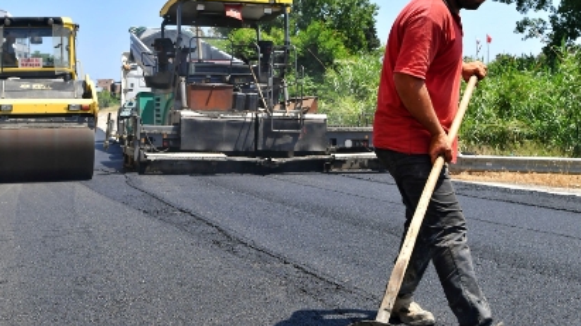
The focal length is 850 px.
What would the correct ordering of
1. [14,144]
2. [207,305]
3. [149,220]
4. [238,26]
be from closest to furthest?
[207,305], [149,220], [14,144], [238,26]

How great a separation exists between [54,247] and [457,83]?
13.1 feet

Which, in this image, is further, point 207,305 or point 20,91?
point 20,91

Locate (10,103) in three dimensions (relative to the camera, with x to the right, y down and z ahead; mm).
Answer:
(-4062, -859, 12096)

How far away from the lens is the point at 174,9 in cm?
1336

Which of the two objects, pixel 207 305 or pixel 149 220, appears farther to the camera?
pixel 149 220

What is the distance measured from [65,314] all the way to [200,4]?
915cm

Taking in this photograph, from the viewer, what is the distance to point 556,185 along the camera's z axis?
12.6 meters

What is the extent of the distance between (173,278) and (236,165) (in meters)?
7.50

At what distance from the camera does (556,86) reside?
16.3 meters

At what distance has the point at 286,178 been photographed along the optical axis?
41.7ft

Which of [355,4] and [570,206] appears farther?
[355,4]

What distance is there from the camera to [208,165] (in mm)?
12935

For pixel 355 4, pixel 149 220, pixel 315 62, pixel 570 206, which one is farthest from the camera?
pixel 355 4

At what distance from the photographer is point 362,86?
21.0 metres

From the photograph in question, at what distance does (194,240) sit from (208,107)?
6.36 metres

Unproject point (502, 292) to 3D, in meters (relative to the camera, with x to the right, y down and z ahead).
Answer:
(1.29, 0.79, 5.30)

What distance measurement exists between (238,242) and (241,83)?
6904 mm

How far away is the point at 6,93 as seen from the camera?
510 inches

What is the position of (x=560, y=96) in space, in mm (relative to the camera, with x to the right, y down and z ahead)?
(4891, -1211, 15607)

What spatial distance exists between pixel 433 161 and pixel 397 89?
369 millimetres

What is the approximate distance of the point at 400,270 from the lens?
3.64 metres

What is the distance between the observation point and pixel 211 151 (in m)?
12.8
